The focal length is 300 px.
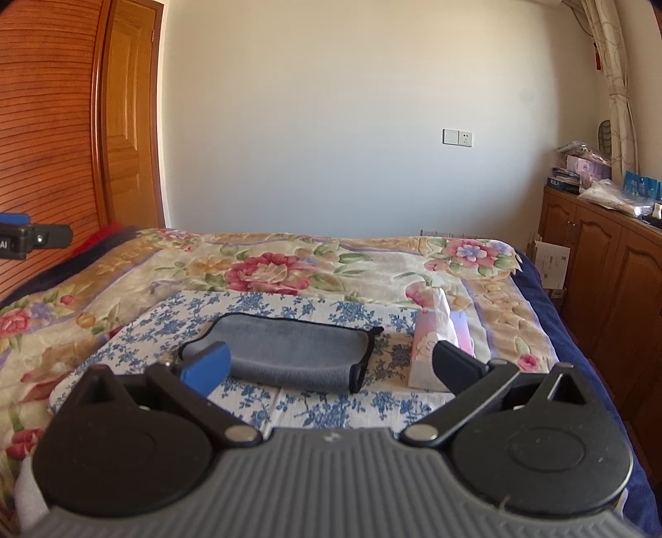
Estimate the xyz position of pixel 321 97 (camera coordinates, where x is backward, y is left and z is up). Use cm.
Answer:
(-137.5, 5.6, 87.9)

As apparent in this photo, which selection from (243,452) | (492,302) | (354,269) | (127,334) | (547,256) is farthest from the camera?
(547,256)

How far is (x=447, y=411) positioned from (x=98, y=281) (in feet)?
2.780

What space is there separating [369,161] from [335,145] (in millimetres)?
190

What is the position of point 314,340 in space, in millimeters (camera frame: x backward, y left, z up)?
(-465, 28, -106)

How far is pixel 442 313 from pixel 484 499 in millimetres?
378

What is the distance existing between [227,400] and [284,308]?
246 millimetres

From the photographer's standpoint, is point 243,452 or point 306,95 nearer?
point 243,452

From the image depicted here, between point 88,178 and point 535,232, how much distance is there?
79.79 inches

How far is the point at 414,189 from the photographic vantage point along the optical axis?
1475mm

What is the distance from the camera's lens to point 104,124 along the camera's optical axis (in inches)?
28.36

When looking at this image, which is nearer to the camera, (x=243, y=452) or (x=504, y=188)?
(x=243, y=452)

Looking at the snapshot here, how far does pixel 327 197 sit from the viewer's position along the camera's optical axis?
1.576 metres

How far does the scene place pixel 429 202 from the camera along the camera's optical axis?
1.483m

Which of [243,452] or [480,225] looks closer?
[243,452]

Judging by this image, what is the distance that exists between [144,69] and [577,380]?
208.9 cm

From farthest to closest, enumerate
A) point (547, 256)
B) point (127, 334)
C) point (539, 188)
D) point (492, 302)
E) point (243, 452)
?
1. point (539, 188)
2. point (547, 256)
3. point (492, 302)
4. point (127, 334)
5. point (243, 452)

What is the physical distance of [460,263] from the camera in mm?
792

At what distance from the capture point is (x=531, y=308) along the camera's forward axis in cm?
57.1

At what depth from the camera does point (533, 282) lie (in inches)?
27.14

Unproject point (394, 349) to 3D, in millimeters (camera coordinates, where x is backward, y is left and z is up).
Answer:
(-452, -94, -120)

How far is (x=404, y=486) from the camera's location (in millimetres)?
41

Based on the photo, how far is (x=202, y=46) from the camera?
4.338 feet
